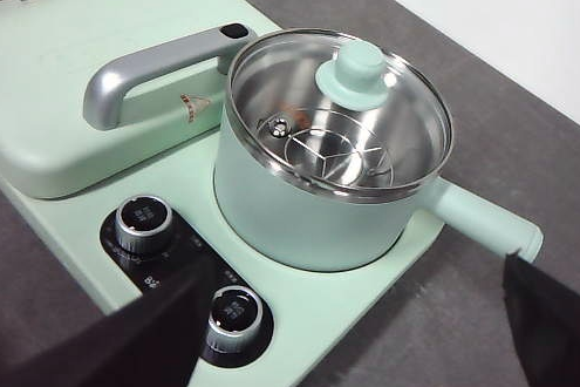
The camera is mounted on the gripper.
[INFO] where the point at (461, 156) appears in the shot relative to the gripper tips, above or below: above
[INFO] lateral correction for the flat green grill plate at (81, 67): left
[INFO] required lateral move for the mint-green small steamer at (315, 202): left
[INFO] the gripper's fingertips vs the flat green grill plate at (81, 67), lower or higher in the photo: lower
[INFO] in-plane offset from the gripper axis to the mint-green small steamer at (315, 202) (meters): left by 0.03 and down by 0.07
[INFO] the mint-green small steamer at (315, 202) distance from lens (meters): 0.31
